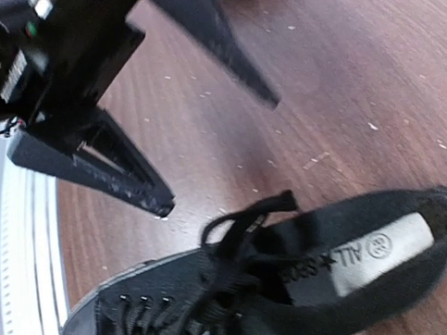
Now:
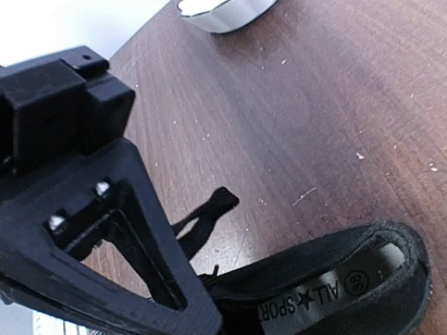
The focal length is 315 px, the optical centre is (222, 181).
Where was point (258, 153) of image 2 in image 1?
[266, 114]
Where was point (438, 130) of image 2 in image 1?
[446, 112]
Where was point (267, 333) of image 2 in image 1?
[292, 296]
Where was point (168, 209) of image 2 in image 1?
[163, 167]
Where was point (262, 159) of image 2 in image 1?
[270, 121]
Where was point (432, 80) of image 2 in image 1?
[441, 66]
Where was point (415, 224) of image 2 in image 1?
hidden
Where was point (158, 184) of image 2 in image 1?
[150, 140]
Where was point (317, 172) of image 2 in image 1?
[330, 138]
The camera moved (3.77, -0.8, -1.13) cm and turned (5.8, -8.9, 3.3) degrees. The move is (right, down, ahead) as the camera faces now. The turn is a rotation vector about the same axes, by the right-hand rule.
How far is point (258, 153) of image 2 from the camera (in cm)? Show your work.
Match in image 1: (266, 114)
Lens distortion: small
With the camera's turn undone = (266, 114) rotated by (-5.8, 8.9, -3.3) degrees = (313, 141)
Shift in x = 313 - 258 = 55 px
Pixels from centre = 313 - 222 = 91 px
Depth = (focal length · move right - pixels from centre · move ahead) / shift = (315 · 3.77 - 91 · (-1.13)) / 55 = (1187.55 - (-102.83)) / 55 = 1290.38 / 55 = 23.5 cm
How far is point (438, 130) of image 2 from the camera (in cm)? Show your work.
Match in image 1: (446, 112)
Lens distortion: too large to triangulate
Depth by eye ≈ 15.6 cm
